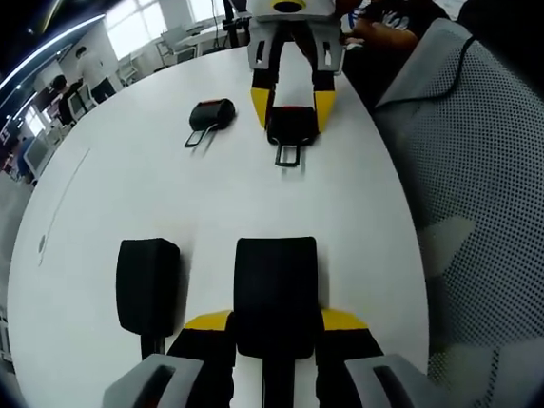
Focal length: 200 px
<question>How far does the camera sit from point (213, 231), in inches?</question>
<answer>6.2</answer>
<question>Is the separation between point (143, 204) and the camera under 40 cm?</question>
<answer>Yes</answer>
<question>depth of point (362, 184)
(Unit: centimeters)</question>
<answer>16.6</answer>
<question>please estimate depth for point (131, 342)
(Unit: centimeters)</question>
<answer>10.9</answer>
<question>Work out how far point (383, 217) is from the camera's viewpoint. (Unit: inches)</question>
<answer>5.8</answer>
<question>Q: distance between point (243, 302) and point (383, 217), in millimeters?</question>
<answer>125</answer>
